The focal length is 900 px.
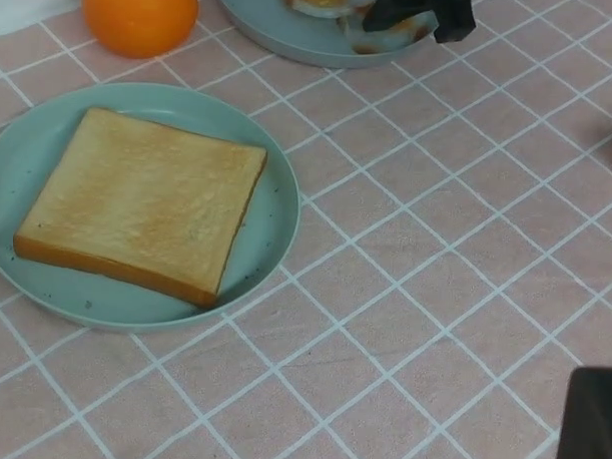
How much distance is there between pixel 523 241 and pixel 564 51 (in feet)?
0.705

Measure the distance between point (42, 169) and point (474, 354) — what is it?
0.284 m

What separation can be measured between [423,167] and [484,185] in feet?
0.139

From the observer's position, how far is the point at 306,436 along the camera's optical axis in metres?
0.473

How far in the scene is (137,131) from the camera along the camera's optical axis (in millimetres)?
530

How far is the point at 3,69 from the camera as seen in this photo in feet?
2.031

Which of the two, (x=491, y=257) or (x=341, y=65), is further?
(x=341, y=65)

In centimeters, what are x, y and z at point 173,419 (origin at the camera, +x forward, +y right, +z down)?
(46.7, -6.8, 9.8)

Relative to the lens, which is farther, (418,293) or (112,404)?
(418,293)

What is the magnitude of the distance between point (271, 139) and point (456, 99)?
161 mm

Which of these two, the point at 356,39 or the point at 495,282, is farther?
the point at 356,39

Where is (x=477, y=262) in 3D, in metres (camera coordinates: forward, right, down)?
(0.569, 0.107, 0.020)

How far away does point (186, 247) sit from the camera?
0.494m

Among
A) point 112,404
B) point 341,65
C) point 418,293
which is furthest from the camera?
point 341,65

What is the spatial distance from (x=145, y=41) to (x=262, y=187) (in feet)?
0.472

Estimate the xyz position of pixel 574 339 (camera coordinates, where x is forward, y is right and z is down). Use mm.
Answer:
(540, 157, 64)

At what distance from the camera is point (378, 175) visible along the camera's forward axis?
0.605 m

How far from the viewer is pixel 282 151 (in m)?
0.607

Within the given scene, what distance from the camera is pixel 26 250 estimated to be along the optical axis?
49.1cm

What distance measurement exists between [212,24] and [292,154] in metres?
0.146

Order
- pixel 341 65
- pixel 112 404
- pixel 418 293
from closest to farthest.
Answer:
1. pixel 112 404
2. pixel 418 293
3. pixel 341 65

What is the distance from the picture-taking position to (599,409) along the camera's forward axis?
0.106 meters

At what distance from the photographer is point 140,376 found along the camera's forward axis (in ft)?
1.576
